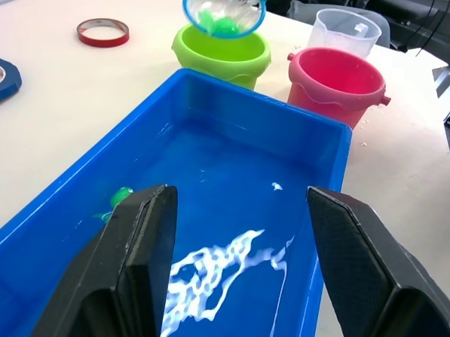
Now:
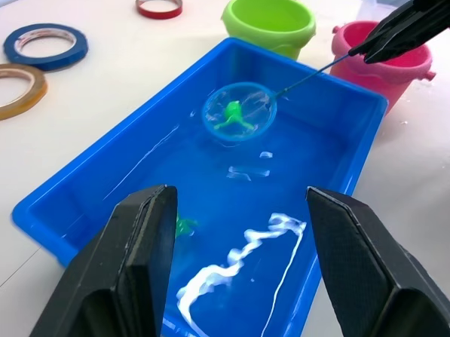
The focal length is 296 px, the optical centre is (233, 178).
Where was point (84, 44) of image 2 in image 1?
[16, 77]
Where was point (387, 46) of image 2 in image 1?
moved
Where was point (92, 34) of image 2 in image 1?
[25, 65]
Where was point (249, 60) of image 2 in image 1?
[205, 92]
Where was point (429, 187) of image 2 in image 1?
[396, 210]
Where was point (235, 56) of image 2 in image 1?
[190, 88]
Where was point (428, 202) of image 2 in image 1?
[398, 226]
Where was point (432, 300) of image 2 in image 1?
on the gripper
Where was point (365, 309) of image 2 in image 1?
on the gripper
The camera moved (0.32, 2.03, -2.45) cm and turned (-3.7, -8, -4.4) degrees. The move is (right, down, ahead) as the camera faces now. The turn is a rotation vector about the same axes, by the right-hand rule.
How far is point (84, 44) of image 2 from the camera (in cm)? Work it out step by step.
Same point in image 1: (16, 77)
Lens distortion: small
With the camera's turn undone = (16, 77) rotated by (3.7, 8, 4.4) degrees = (78, 51)
Disparity in y = 51 − 44 = 7 px, too small to triangulate
Estimated depth ≈ 40.0 cm
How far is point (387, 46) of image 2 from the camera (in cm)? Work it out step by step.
Same point in image 1: it moved, so can't triangulate
Estimated depth ≈ 22.0 cm
